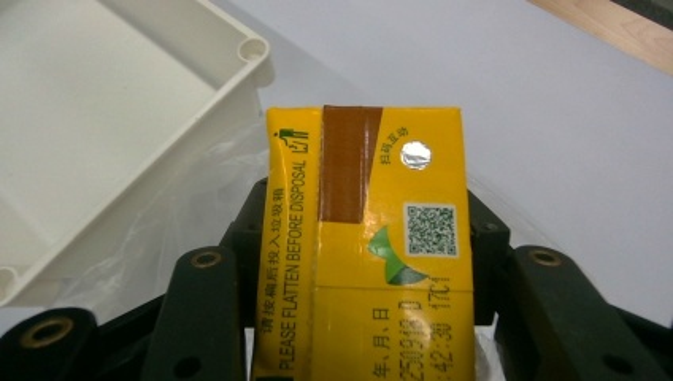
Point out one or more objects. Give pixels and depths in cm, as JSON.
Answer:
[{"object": "yellow drink carton", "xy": [369, 254], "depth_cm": 7.2}]

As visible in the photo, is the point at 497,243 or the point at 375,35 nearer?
the point at 497,243

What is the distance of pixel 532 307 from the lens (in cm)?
6.2

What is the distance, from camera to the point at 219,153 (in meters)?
0.18

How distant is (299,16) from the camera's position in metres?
0.31

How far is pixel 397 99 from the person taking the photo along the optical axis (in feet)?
0.92

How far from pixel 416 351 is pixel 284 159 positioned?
48 millimetres

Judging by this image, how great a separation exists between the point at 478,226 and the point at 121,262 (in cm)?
17.8

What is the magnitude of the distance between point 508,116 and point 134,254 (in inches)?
10.77

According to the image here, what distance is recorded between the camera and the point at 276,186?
7.7 cm

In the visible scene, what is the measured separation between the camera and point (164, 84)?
288mm

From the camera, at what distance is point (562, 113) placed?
266 mm

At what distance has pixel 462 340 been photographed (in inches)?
2.64

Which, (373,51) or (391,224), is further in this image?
(373,51)

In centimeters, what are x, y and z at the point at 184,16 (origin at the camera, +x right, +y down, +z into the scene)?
(-10.6, -12.2, 24.1)

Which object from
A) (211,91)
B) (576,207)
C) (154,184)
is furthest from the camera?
(211,91)

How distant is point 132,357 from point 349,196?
0.05m

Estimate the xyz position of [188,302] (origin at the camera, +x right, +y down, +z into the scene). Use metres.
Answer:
(-0.025, 0.019, 0.059)
